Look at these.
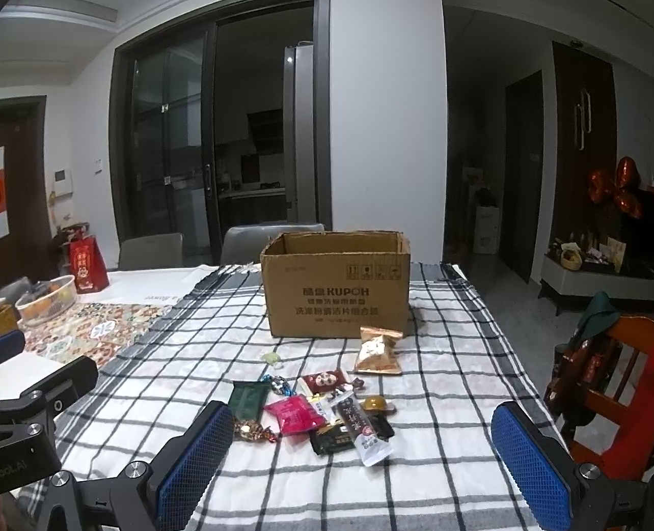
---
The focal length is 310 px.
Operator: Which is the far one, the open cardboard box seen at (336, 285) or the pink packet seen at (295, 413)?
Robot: open cardboard box
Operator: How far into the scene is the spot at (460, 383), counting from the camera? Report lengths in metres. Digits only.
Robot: 0.373
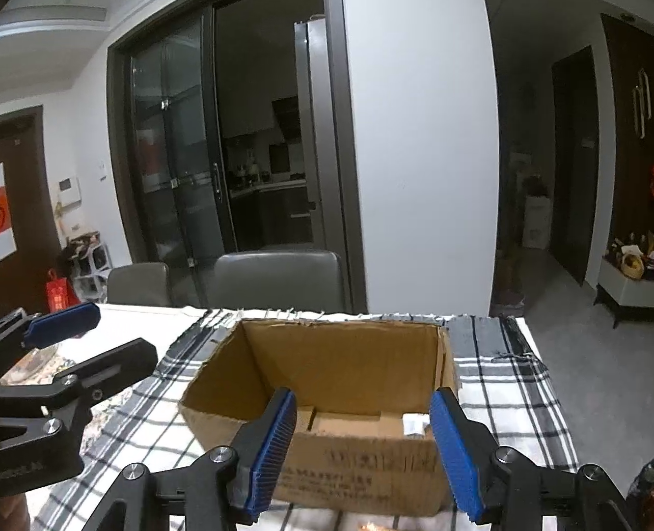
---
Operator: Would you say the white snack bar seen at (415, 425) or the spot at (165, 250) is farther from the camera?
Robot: spot at (165, 250)
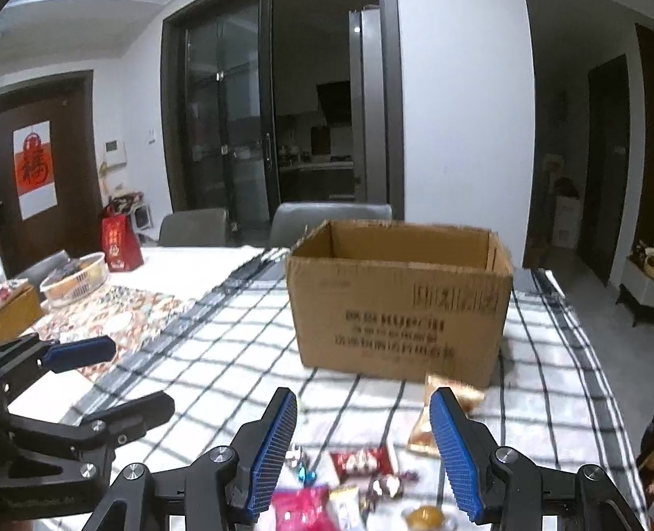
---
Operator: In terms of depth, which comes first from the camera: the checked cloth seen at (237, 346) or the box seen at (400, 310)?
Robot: box
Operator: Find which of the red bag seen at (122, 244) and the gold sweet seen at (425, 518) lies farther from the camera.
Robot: red bag
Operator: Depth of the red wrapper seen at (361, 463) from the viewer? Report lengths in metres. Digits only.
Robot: 0.225
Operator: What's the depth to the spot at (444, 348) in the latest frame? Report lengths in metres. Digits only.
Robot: 0.297
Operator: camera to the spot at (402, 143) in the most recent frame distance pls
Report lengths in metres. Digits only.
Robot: 1.314
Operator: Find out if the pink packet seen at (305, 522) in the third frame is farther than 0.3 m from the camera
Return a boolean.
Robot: false
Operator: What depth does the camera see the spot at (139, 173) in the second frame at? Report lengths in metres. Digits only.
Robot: 1.715
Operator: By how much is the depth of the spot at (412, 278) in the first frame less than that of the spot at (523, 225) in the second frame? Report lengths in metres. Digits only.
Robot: 2.097
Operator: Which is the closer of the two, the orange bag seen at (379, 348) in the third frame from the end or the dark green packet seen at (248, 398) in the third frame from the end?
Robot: dark green packet
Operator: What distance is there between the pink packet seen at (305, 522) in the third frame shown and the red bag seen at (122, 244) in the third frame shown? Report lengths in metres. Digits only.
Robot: 0.948
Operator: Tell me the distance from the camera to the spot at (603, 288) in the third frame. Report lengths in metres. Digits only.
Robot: 1.836
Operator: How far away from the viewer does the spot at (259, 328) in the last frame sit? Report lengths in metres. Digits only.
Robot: 0.480
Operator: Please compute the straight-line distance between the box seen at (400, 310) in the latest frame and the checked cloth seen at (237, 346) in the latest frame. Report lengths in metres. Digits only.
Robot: 0.259
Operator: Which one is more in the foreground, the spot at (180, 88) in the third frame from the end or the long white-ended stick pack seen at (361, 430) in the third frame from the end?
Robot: long white-ended stick pack seen at (361, 430) in the third frame from the end
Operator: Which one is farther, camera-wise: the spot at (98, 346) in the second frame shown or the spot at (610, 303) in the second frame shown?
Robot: spot at (610, 303) in the second frame shown
